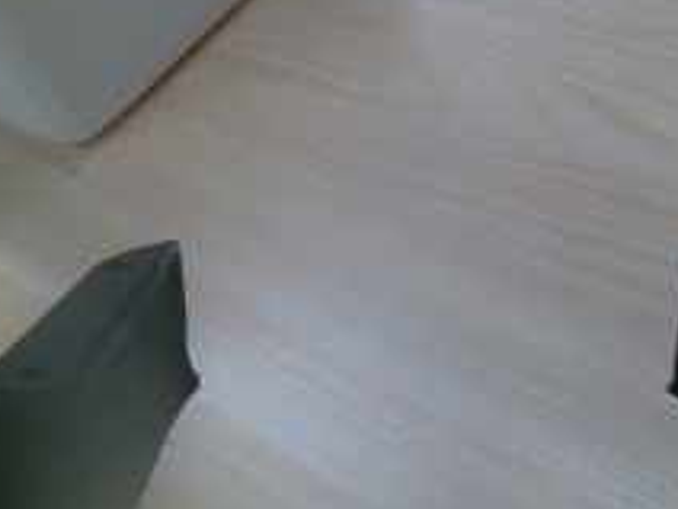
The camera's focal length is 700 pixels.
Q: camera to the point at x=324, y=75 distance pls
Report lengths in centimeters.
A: The depth is 25.3 centimeters.
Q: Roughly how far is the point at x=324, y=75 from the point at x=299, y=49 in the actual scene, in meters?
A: About 0.018 meters.
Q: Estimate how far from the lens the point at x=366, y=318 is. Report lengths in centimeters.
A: 19.6 centimeters from the camera.
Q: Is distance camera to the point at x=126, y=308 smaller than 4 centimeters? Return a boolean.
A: False
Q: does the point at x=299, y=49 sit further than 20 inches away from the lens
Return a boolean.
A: False
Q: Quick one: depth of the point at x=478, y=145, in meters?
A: That's 0.223 meters.
